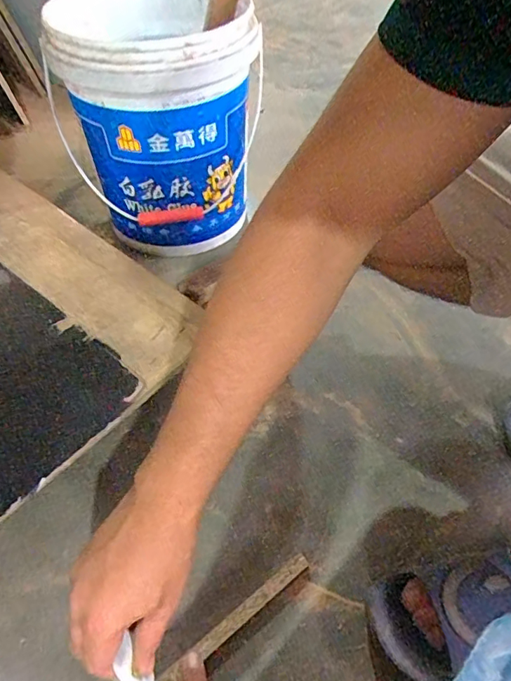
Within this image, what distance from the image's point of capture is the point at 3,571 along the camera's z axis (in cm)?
51.5

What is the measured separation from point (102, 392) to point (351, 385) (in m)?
0.335

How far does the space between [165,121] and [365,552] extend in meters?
0.598

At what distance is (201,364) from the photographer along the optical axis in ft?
1.181

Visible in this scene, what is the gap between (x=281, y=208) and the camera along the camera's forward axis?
1.113 feet

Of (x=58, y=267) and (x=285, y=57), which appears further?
(x=285, y=57)

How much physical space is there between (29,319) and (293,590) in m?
0.430

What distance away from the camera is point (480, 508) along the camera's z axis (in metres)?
0.565

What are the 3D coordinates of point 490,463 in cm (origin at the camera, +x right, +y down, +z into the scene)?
(29.1, 15.3, 60.1)

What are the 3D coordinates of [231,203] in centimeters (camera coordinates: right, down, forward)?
(-4.0, -23.1, 82.7)

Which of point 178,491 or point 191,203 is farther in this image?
point 191,203

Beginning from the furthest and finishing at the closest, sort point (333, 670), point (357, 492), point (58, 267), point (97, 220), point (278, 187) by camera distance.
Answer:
point (97, 220) → point (58, 267) → point (357, 492) → point (333, 670) → point (278, 187)

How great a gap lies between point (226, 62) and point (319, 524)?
1.948ft

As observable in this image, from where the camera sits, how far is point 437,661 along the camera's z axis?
440mm

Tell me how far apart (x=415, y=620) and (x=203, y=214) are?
630 mm

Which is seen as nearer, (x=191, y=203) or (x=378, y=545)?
(x=378, y=545)

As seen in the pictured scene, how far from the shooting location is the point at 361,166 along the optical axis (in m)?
0.314

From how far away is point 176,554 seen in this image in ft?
1.197

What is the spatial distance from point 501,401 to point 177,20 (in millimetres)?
768

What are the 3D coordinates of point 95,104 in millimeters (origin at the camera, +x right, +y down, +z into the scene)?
(-214, -314, 654)

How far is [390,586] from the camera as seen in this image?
19.67 inches

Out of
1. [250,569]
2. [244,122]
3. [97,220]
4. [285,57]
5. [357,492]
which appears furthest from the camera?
[285,57]

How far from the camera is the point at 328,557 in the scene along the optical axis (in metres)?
0.527
